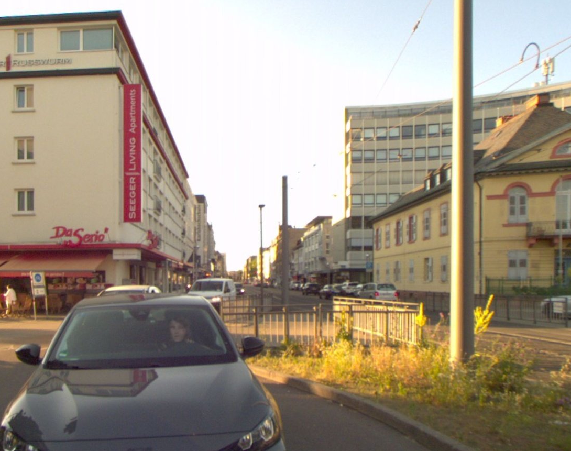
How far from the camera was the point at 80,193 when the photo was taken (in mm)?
24365

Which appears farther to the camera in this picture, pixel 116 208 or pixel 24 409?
pixel 116 208

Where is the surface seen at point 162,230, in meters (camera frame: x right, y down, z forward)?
(-11.40, 0.40, 41.75)

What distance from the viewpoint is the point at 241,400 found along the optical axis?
2842 millimetres

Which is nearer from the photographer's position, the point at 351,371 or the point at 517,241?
the point at 351,371

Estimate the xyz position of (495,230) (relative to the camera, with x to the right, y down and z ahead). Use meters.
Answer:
(13.24, 0.62, 35.27)

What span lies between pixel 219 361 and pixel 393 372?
4.17 metres

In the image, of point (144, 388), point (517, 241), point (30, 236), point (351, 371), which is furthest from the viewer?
point (517, 241)

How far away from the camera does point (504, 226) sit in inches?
1386

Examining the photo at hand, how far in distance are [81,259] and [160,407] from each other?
2226cm

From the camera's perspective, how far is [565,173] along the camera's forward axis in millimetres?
34923

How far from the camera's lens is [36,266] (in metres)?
21.4

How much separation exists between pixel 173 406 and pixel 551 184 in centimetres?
3660

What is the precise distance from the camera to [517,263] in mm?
34788

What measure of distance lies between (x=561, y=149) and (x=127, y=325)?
36.9m

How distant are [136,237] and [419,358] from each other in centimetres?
2347

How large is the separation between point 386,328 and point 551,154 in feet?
97.6

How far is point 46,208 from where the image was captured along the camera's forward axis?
24.0 meters

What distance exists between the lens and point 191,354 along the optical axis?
162 inches

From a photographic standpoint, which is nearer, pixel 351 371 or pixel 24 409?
pixel 24 409

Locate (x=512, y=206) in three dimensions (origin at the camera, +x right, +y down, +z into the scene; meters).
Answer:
(14.19, -0.97, 35.29)

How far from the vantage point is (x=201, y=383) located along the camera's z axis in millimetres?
3197

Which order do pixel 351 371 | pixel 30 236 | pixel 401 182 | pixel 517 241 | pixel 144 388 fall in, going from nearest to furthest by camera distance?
pixel 144 388, pixel 351 371, pixel 30 236, pixel 517 241, pixel 401 182
